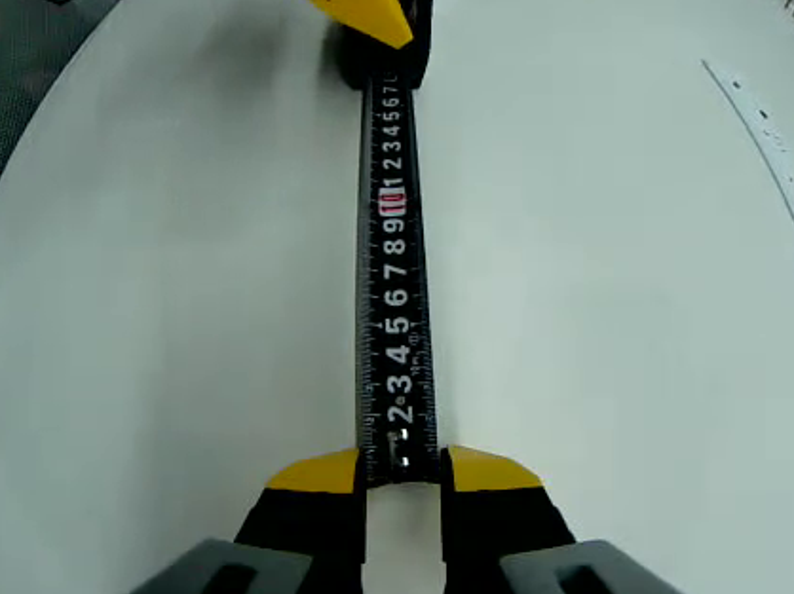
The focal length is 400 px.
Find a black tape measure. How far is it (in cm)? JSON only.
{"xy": [397, 427], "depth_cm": 11.6}
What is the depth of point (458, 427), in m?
0.133
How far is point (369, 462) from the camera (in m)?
0.109
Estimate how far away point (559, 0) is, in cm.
26.5
